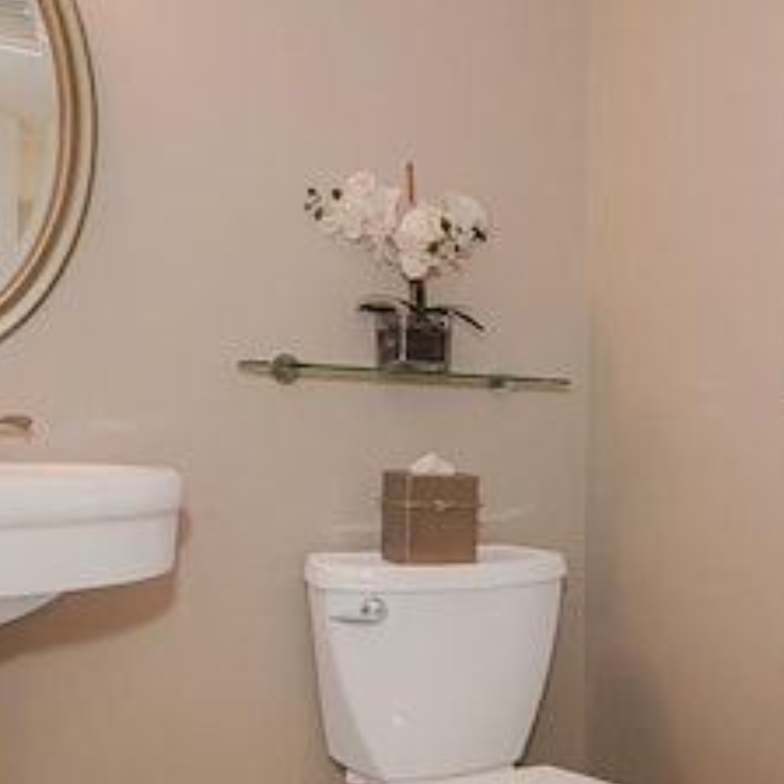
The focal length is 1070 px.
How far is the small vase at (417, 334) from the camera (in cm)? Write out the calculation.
Edge pixels: (372, 333), (453, 333)
True size ~ 13.8 cm
Size in the image = 453 - 372 = 81 px
Depth = focal length * true size / size in the image = 1070 * 13.8 / 81 = 182.3 cm
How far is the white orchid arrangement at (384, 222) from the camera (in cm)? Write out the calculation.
Edge pixels: (310, 185), (452, 272)
True size ~ 28.1 cm
Size in the image = sqrt((452 - 310)**2 + (272 - 185)**2) = 167 px
Depth = focal length * true size / size in the image = 1070 * 28.1 / 167 = 180.0 cm
